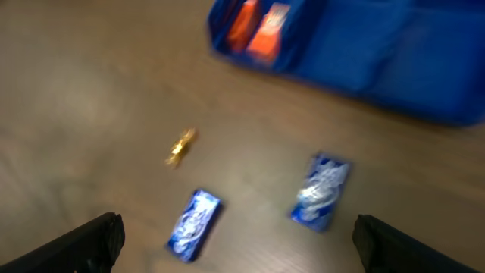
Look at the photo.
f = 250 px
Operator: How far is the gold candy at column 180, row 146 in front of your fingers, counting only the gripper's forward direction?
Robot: About 21.7 cm
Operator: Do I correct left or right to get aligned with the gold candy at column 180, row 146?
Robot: Left
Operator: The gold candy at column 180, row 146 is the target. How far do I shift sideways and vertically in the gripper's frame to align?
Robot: Left: 8.7 cm / down: 9.6 cm
